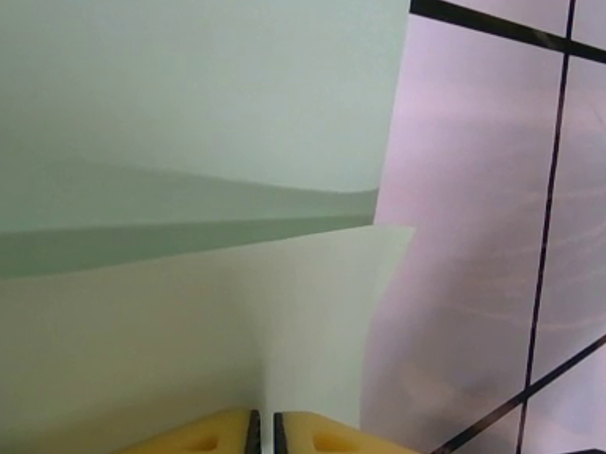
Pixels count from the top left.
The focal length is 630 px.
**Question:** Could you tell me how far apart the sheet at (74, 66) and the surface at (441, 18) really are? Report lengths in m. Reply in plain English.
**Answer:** Looks like 0.079 m.

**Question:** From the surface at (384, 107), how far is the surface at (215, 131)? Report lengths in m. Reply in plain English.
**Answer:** Close to 0.040 m.

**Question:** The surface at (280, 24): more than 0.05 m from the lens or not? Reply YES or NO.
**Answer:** YES

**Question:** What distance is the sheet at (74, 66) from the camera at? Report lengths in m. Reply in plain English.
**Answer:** Looks like 0.068 m.

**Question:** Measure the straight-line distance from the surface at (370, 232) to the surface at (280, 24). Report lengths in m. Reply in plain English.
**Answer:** approx 0.043 m

